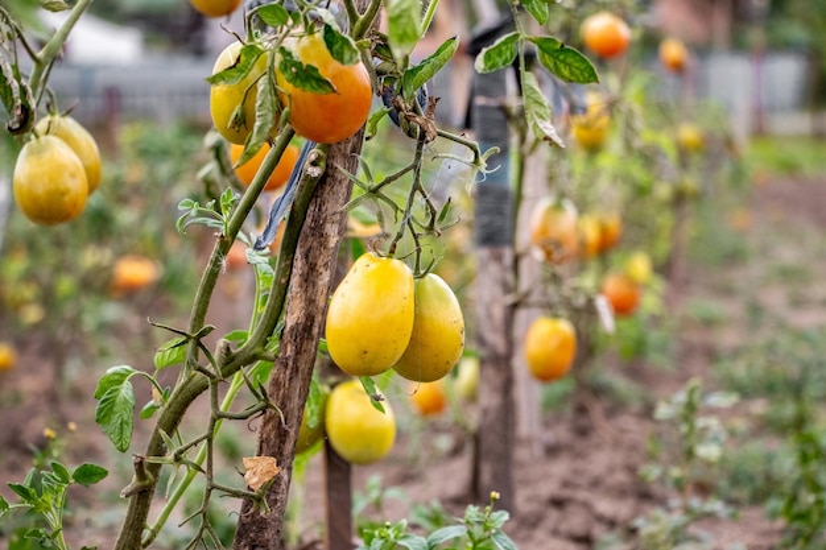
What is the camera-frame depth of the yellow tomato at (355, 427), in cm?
192.3
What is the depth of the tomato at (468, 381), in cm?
313.7
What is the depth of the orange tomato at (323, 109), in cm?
114.4
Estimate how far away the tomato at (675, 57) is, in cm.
565.8
